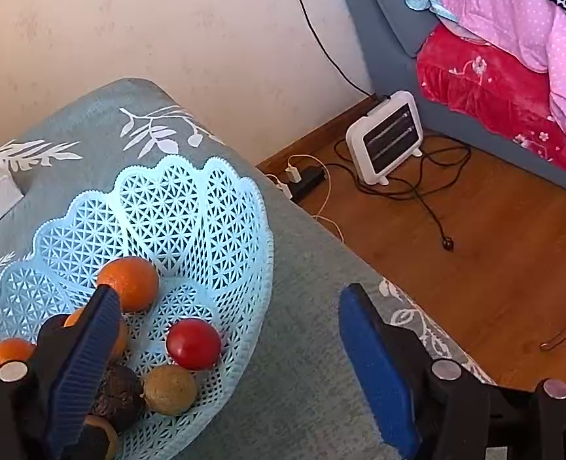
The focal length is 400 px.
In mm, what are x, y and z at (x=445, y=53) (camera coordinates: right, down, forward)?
(557, -558, 1163)

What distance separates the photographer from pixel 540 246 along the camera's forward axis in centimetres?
96.4

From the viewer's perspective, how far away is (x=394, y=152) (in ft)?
4.444

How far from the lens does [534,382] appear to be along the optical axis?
732mm

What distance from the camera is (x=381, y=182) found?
1.373 meters

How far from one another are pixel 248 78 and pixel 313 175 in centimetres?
42.5

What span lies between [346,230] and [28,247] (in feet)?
3.389

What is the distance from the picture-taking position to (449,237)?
1117 mm

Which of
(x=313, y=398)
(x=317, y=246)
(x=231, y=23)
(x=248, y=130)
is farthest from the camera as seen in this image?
(x=248, y=130)

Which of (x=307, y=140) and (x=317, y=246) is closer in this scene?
(x=317, y=246)

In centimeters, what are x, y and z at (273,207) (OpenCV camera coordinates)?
(-0.6, -1.6, 27.5)

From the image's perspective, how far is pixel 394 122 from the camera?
1303 millimetres

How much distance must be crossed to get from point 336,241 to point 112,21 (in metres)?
1.173

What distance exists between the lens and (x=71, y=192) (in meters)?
0.403

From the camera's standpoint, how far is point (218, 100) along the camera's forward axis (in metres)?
1.348

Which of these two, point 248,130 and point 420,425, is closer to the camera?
point 420,425

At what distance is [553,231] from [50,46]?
5.240ft

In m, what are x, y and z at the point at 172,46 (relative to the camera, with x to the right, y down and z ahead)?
(-0.351, -0.599, 1.181)

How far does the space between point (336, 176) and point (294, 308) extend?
1305 mm

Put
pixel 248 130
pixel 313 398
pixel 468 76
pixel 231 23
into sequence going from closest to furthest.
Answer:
1. pixel 313 398
2. pixel 468 76
3. pixel 231 23
4. pixel 248 130

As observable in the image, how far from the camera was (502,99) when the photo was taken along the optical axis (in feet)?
3.362

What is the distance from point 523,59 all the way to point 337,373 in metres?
1.127

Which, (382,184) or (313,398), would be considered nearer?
(313,398)
